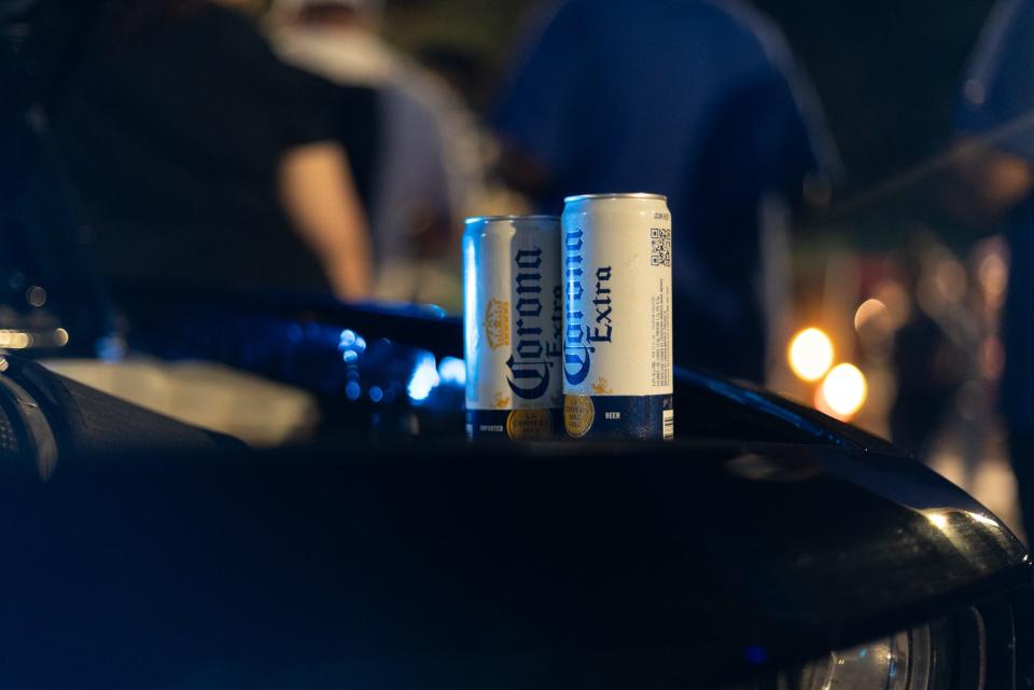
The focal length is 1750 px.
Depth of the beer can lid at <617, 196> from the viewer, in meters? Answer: The beer can lid at <617, 196> sits about 1.004 meters away.
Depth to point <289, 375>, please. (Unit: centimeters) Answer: It's roughly 132.9 centimeters from the lens.
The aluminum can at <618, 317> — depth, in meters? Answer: Somewhere near 1.014 meters.
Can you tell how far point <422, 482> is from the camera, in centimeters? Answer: Somewhere near 82.3 centimeters.
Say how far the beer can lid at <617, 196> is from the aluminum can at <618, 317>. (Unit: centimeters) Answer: Estimated: 7.0 centimeters.
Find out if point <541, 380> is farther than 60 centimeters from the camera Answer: yes
